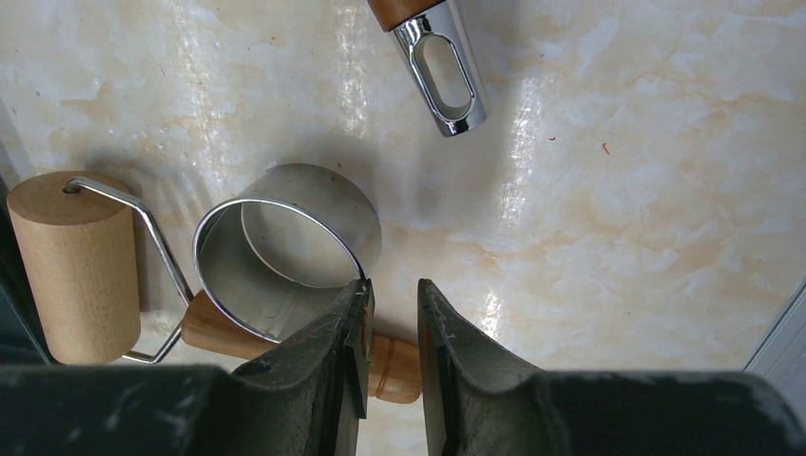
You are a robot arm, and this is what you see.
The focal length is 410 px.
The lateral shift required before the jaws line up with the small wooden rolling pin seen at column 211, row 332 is 8.4cm to the left.
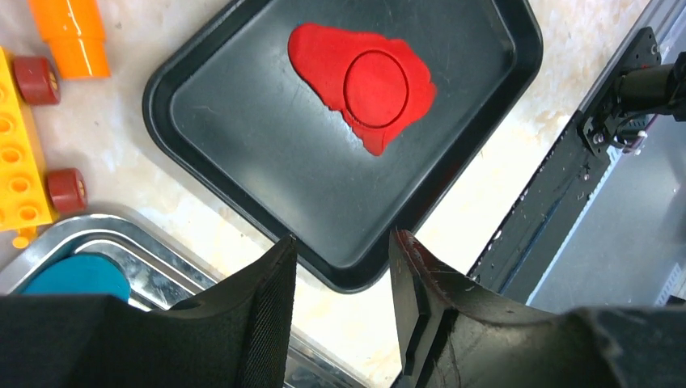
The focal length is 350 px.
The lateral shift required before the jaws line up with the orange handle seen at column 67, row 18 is 15.2cm to the left.
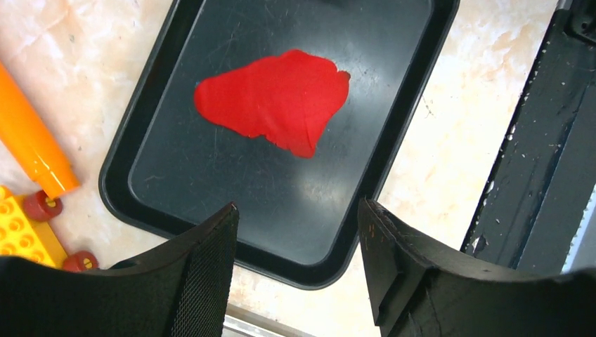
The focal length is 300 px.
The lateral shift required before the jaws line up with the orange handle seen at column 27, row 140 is 23.0cm to the left.
